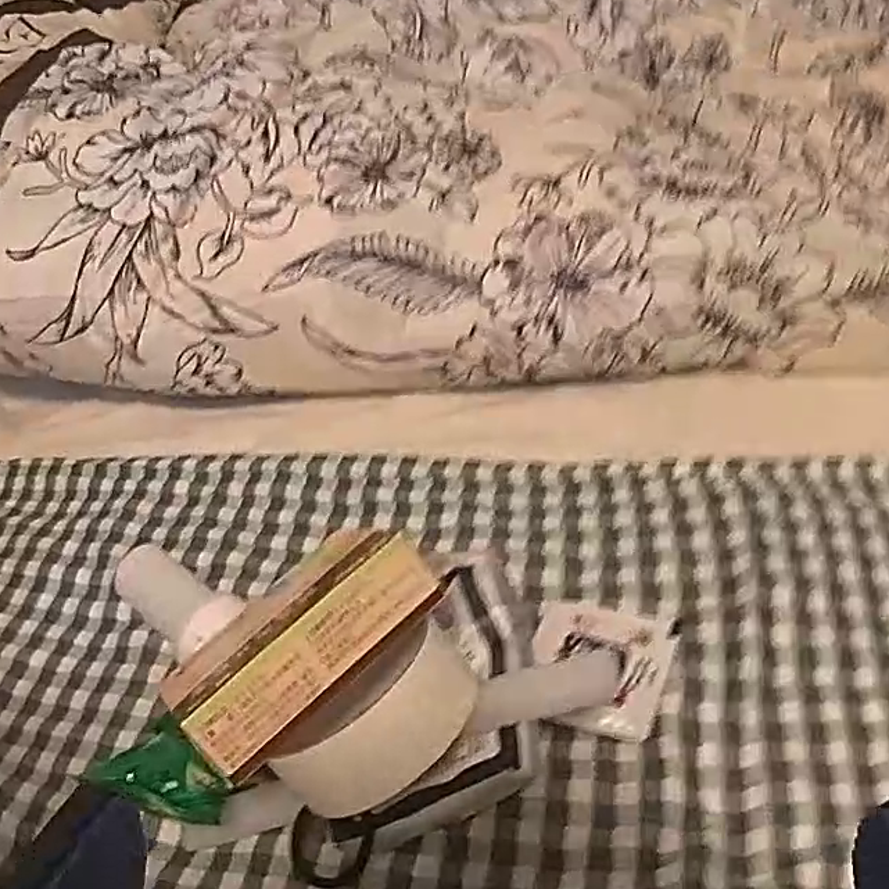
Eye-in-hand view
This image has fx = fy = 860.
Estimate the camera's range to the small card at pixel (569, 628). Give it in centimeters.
About 38.8 centimeters
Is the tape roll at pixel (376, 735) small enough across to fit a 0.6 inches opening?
No
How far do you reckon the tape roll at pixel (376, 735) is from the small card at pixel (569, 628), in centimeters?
About 13.9 centimeters
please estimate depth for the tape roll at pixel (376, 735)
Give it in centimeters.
About 27.2 centimeters
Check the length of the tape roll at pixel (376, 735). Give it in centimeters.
About 7.5 centimeters
